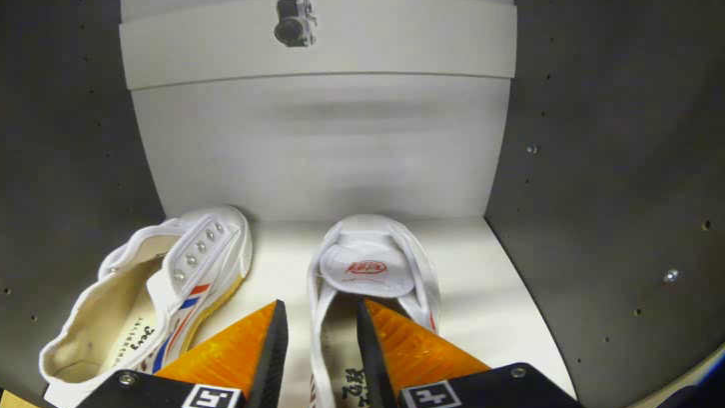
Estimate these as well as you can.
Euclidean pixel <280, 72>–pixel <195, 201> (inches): 6.8
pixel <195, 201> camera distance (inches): 11.9
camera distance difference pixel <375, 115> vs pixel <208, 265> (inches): 2.9
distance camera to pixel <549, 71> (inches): 7.3
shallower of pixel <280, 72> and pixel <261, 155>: pixel <280, 72>
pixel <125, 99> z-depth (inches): 8.7
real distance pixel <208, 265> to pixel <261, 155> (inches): 5.1
